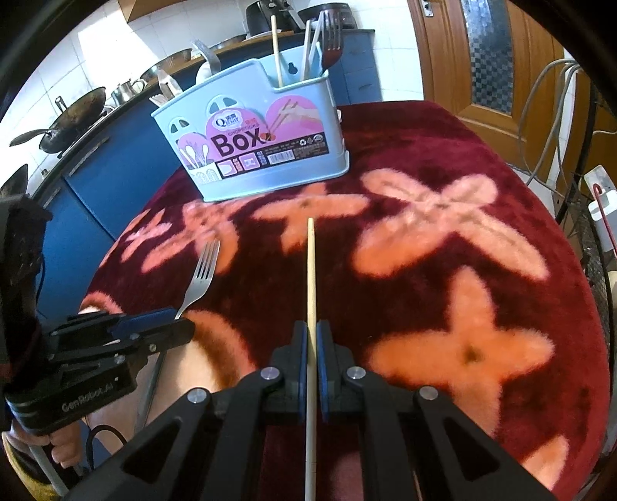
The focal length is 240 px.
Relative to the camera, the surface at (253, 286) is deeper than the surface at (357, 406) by 9.2 cm.
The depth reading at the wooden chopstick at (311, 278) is 13.7 cm.
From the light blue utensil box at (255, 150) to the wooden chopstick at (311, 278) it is 15.4 cm.
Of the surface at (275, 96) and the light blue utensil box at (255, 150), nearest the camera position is the surface at (275, 96).
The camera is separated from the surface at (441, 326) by 10.8 cm.
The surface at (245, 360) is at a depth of 12.8 cm.
